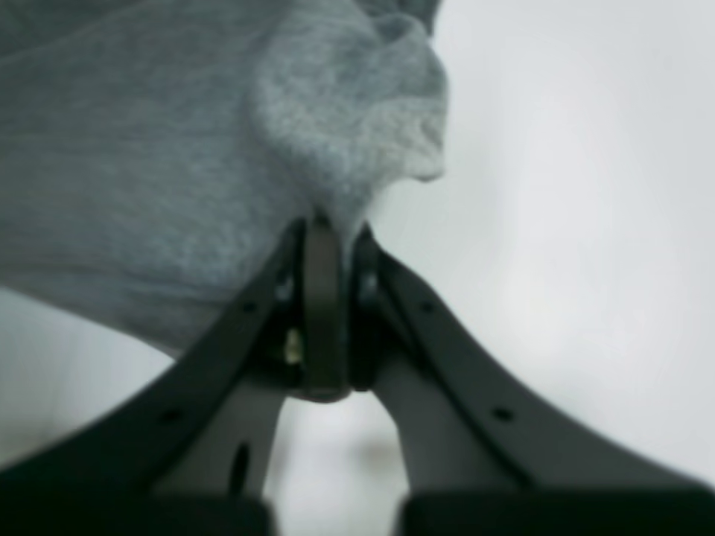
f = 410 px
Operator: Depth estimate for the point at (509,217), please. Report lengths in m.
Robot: Looks like 0.231 m.
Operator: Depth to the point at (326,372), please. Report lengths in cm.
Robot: Close to 9.5 cm.
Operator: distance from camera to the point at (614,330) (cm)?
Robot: Its depth is about 21.9 cm.
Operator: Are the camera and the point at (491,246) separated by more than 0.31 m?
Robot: No.
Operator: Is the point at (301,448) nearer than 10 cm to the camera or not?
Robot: No.
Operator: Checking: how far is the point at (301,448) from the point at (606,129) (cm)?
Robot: Close to 24.5 cm.
